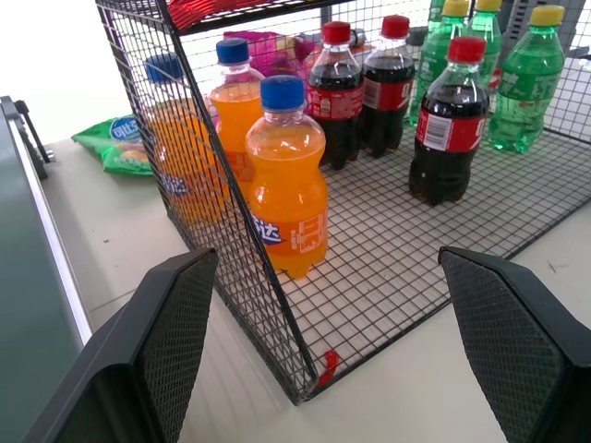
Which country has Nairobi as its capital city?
Nairobi is the capital city of Kenya.
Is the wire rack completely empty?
No, it holds bottles.
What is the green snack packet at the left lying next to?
It is lying on the pale surface next to the black wire rack.
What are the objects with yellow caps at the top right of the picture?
Green soda bottles
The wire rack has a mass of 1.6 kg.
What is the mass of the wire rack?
The wire rack has a mass of 1.6 kg.
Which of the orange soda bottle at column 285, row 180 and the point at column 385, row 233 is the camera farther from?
the point at column 385, row 233
